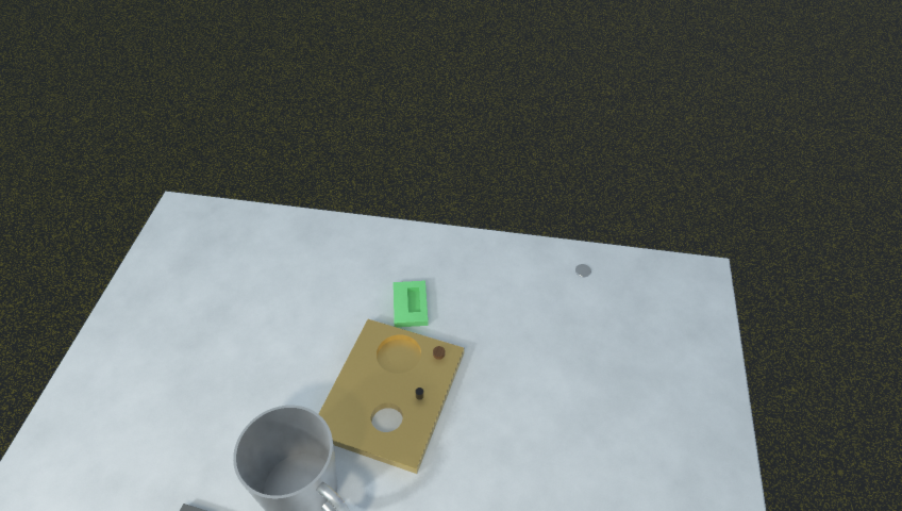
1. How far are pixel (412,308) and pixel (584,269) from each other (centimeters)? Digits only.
22.8
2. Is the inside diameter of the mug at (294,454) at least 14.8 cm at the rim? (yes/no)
No
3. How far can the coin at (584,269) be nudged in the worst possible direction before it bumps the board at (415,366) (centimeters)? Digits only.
18.8
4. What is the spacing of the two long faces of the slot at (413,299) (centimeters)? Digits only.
1.5
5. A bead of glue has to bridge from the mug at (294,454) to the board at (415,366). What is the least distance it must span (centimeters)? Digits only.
1.4
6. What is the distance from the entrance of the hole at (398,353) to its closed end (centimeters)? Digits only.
0.9
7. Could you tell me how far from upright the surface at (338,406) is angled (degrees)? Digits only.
90
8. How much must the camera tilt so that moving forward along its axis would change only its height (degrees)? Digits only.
40
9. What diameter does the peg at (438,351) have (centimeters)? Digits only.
1.4
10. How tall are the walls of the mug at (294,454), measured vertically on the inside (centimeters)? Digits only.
9.0
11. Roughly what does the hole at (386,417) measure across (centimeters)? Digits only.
3.4
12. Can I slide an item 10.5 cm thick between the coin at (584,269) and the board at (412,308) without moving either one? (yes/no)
Yes
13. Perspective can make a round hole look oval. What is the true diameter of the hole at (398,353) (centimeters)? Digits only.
5.1
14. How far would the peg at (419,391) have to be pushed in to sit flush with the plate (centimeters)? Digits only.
1.1
